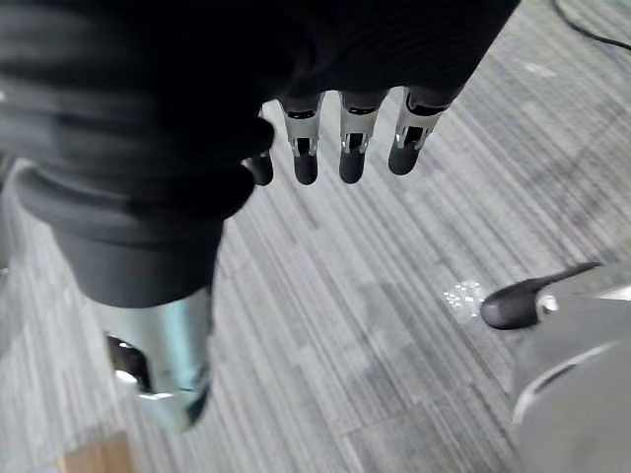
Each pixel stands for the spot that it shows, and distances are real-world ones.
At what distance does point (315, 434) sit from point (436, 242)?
1.538 feet

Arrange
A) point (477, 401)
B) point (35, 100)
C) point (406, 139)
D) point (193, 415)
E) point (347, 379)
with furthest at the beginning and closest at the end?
point (347, 379) → point (477, 401) → point (406, 139) → point (193, 415) → point (35, 100)

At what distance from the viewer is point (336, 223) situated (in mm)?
691

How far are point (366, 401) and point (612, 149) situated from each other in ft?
2.11

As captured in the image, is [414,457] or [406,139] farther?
[414,457]

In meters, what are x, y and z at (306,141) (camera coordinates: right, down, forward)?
(0.000, -0.057, 0.162)

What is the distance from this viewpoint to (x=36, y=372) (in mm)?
994

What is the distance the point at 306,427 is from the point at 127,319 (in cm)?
68.3

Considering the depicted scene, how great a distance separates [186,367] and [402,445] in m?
0.62

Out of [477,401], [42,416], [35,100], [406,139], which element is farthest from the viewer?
[42,416]

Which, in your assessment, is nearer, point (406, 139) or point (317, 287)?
point (406, 139)

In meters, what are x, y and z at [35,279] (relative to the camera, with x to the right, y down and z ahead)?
(-0.980, 0.120, 1.084)

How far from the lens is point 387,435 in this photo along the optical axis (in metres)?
0.57

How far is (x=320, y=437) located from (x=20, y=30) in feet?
2.39

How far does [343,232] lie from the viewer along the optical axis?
68.1 centimetres

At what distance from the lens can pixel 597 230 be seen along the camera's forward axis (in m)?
0.50

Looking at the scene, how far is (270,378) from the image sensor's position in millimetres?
692

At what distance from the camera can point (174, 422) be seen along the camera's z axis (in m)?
0.10

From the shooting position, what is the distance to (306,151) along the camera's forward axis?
0.569ft

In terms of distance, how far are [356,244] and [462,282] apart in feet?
0.72

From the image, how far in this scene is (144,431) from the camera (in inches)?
31.62

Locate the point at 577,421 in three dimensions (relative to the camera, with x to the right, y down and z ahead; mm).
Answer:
(128, 83, 139)

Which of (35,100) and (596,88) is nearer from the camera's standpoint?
(35,100)
